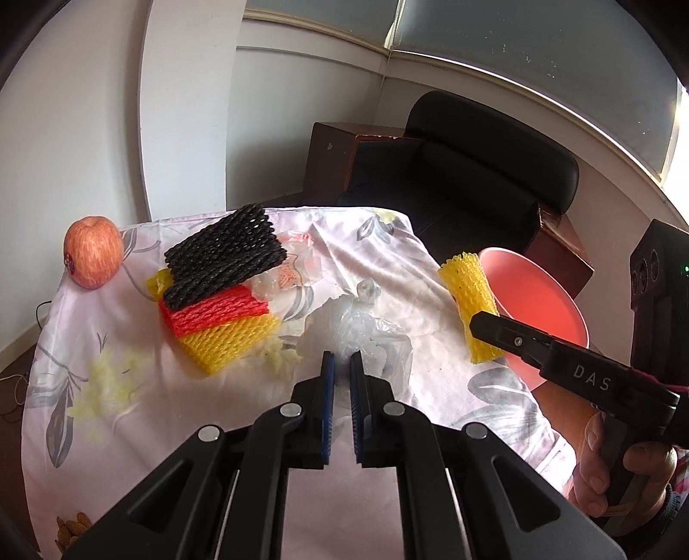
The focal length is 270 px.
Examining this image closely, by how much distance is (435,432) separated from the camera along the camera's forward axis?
0.220ft

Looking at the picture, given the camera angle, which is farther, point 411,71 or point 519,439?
point 411,71

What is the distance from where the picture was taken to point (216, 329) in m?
0.20

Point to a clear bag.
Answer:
(357, 327)

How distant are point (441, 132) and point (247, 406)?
1205mm

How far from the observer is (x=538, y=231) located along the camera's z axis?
47.2 cm

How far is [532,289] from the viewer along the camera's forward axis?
1.270 ft

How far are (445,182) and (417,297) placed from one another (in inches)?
34.61

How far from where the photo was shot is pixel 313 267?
10.23 inches

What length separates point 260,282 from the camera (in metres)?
0.20

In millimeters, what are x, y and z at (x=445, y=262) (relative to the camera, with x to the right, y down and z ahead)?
(260, -76, 636)

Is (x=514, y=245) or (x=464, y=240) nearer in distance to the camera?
(x=464, y=240)

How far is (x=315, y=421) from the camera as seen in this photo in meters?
0.08

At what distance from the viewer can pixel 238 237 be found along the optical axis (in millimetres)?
192

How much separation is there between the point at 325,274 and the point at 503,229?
898 mm

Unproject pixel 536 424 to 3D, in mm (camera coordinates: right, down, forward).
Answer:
(194, 132, 189)

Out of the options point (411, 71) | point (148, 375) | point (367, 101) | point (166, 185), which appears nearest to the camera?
point (148, 375)

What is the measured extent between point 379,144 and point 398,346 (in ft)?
2.66
